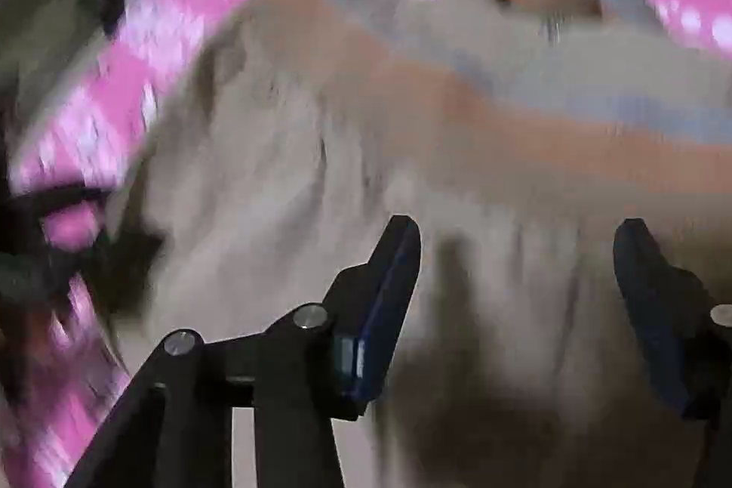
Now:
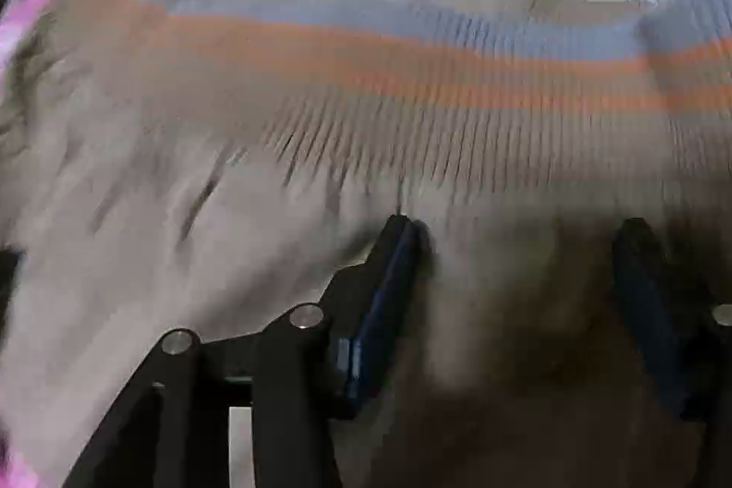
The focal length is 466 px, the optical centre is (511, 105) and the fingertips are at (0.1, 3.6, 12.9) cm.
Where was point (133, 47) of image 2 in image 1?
[346, 69]
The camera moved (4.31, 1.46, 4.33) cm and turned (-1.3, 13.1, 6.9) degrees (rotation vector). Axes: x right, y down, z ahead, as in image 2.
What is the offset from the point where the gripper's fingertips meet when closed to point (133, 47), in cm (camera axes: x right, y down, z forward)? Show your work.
Same point in image 1: (346, 69)
Lens distortion: too large to triangulate
Estimated depth ~ 13.6 cm
Right of the camera ~ -14.8 cm
Down from the camera ~ -2.2 cm
Offset = (right, down, depth) - fingertips = (-14.8, -2.2, 13.6) - (0.1, 3.6, 12.9) = (-14.9, -5.8, 0.7) cm
Between the fingers? no
